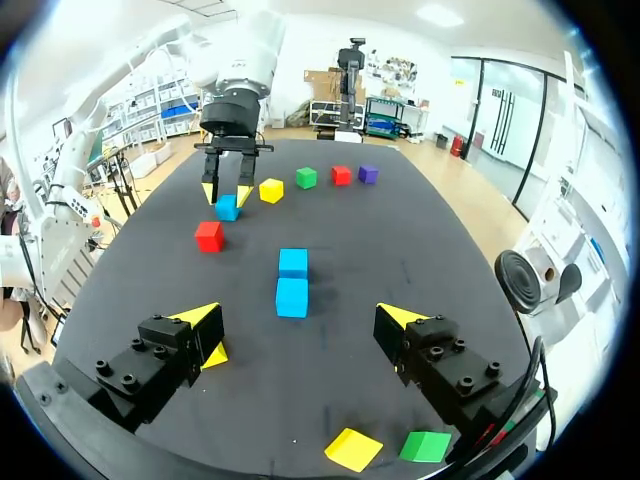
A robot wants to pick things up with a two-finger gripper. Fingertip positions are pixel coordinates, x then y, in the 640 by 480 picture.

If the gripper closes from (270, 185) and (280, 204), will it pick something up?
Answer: Yes

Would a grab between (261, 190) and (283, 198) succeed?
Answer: Yes

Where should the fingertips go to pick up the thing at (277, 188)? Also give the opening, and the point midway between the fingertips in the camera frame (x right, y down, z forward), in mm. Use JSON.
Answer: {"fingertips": [[256, 200], [285, 188]], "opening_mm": 64, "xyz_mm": [-61, -68, 371]}

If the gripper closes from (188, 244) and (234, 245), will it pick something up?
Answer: Yes

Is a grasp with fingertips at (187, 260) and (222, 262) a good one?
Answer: No

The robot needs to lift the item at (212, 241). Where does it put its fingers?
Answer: [[196, 242], [228, 237]]

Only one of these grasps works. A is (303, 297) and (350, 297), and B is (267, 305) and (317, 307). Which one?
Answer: B

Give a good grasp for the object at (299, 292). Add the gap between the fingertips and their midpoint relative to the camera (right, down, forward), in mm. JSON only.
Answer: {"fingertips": [[268, 301], [315, 302]], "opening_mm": 50, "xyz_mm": [-14, 73, 212]}

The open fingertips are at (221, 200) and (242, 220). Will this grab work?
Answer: Yes

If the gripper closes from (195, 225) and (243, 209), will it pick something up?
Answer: No

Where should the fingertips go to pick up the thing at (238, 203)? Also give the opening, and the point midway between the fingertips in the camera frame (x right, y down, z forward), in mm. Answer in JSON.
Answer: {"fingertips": [[209, 217], [258, 204]], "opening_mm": 84, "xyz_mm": [-116, -35, 327]}

